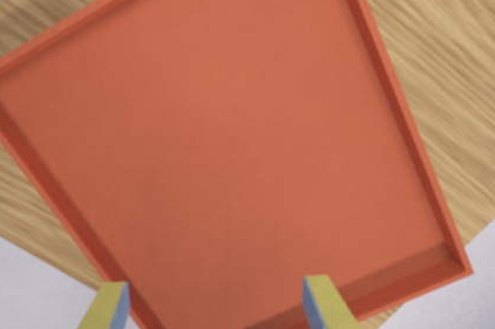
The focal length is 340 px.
shift to point the gripper at the tray at (230,141) = right 13 mm and up 22 mm
point (397,265) side relative to gripper (left/right) = right
left/right shift for point (381,107) = right 122 mm
the tray at (230,141) forward separation from the fingertips along the approach axis = 135 mm
